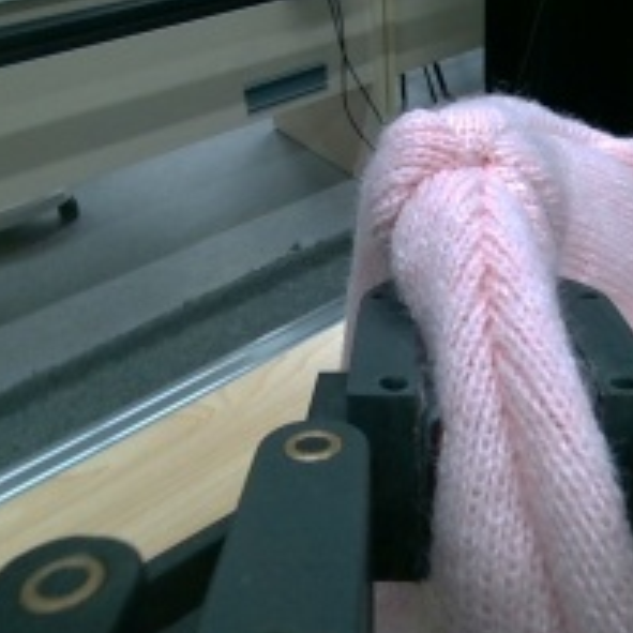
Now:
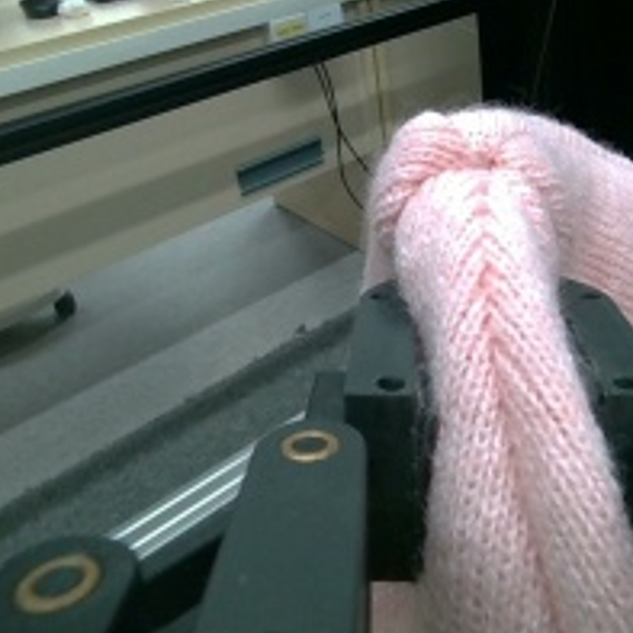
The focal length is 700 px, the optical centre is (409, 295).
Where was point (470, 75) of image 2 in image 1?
[474, 16]
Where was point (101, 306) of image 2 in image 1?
[104, 213]
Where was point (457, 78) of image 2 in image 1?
[462, 18]
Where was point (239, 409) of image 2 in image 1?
[234, 314]
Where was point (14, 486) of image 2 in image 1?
[22, 369]
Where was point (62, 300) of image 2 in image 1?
[66, 204]
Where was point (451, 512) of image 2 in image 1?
moved
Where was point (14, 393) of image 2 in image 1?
[21, 287]
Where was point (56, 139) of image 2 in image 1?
[89, 38]
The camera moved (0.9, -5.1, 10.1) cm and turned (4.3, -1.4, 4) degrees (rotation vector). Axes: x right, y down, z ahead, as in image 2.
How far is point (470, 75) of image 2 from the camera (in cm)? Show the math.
In image 1: (474, 16)
Lens distortion: small
With the camera's turn undone = (474, 16) rotated by (-4.3, 1.4, -4) degrees = (472, 70)
Shift in y = 70 − 75 = -5 px, too small to triangulate
Estimated depth ≈ 173.2 cm
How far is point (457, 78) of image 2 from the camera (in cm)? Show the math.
In image 1: (462, 18)
Lens distortion: small
With the camera's turn undone = (462, 18) rotated by (-4.3, 1.4, -4) degrees = (460, 73)
Shift in y = 73 − 78 = -5 px, too small to triangulate
Estimated depth ≈ 170.6 cm
